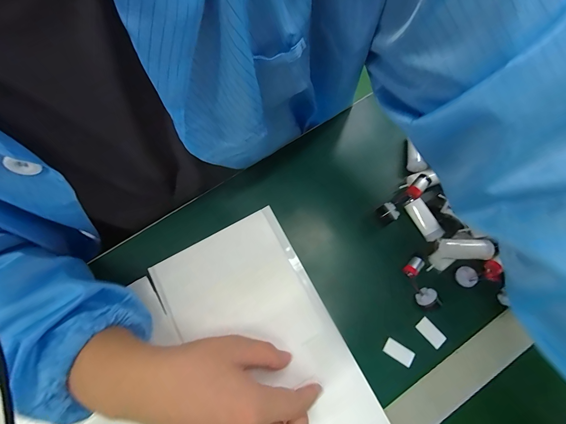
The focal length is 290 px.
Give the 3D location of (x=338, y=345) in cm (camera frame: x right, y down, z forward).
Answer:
(5.7, 13.7, 29.9)

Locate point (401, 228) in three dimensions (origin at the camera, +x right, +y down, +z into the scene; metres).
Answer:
(0.139, 0.020, 0.345)

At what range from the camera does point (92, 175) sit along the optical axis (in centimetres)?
23.4

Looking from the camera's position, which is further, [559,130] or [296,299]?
[296,299]

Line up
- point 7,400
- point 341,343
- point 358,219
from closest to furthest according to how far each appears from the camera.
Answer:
point 7,400 < point 341,343 < point 358,219

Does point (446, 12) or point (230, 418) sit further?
point (230, 418)

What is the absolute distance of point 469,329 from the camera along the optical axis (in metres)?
0.31

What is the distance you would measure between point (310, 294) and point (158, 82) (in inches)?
9.50

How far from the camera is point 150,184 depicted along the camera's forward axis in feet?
0.94

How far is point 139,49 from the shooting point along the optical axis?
151mm

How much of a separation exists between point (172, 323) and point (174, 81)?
0.24 m

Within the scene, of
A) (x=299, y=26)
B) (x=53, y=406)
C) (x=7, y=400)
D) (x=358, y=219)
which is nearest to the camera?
(x=299, y=26)

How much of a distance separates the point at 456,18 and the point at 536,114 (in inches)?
2.38

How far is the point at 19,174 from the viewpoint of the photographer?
205 mm

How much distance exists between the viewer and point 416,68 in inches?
6.77

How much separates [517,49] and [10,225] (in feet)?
1.23

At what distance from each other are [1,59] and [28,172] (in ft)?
0.27

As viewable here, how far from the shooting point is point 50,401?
0.22m

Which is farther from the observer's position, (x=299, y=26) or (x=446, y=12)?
(x=299, y=26)

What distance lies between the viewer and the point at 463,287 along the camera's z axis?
31.4 centimetres

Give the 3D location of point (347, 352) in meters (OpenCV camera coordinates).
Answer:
(0.065, 0.142, 0.297)

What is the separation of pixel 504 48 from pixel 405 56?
0.05 metres

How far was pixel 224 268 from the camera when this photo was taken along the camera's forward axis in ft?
1.09
